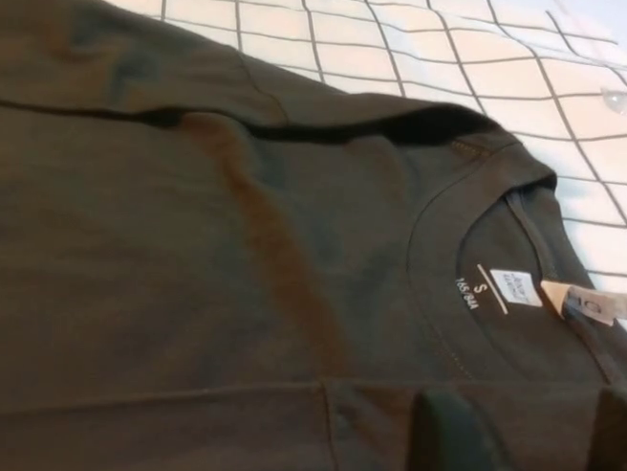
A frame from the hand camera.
The paper tag at pixel (594, 305) lies at roughly 382 mm from the camera.
Of the white neck label at pixel (515, 286) and pixel (221, 383), the shallower in depth is pixel (221, 383).
In this photo, of pixel (201, 323) and pixel (12, 53), the more distant one is pixel (12, 53).
